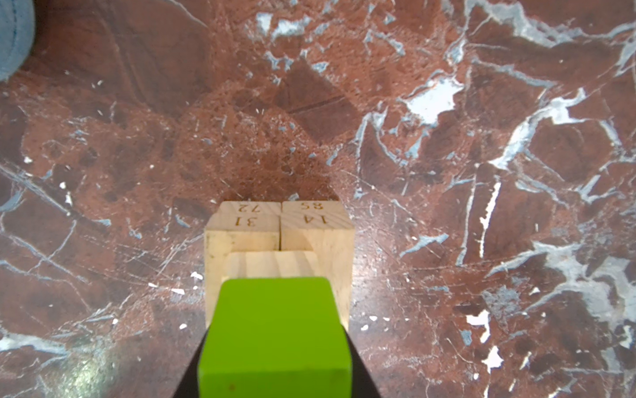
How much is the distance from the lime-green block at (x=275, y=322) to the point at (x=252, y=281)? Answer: 0.6 in
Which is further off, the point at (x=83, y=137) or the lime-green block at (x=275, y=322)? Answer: the point at (x=83, y=137)
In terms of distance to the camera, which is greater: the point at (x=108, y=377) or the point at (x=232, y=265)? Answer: the point at (x=108, y=377)
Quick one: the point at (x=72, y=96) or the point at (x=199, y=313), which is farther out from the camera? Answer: the point at (x=199, y=313)
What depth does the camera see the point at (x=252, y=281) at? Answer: 3.1 in
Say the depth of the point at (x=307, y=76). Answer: 4.4 in
